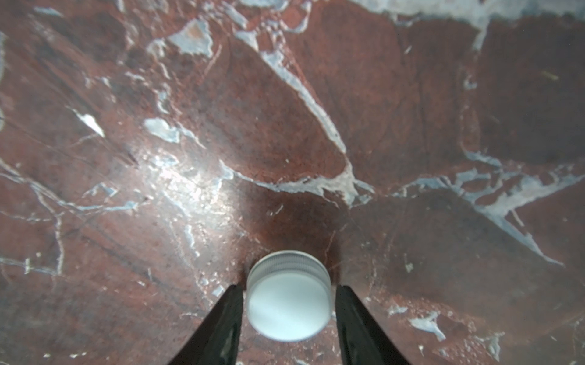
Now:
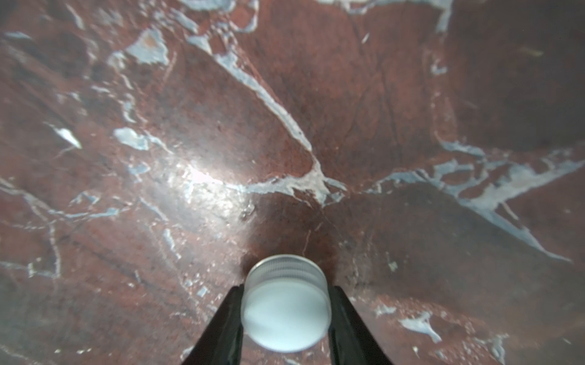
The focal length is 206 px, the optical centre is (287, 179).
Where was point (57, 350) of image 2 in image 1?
[46, 355]
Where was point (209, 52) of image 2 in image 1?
[256, 48]
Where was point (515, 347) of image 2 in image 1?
[509, 344]
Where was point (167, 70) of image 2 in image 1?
[210, 62]
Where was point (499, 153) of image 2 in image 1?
[513, 165]
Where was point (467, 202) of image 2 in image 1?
[481, 208]
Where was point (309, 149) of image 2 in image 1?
[343, 151]
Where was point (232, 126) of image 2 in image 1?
[270, 123]
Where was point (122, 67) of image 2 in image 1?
[162, 55]
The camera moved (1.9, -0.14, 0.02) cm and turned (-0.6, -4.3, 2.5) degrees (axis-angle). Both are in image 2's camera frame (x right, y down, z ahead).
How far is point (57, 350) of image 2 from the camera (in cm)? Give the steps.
Match in image 1: (46, 355)
Lens distortion: small, but non-square pixels can throw off triangulation
Depth by eye ≈ 12.7 cm
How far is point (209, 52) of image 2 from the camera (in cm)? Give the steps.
Match in image 1: (256, 48)
Lens distortion: small, but non-square pixels can throw off triangulation
Depth by eye ≈ 6.9 cm
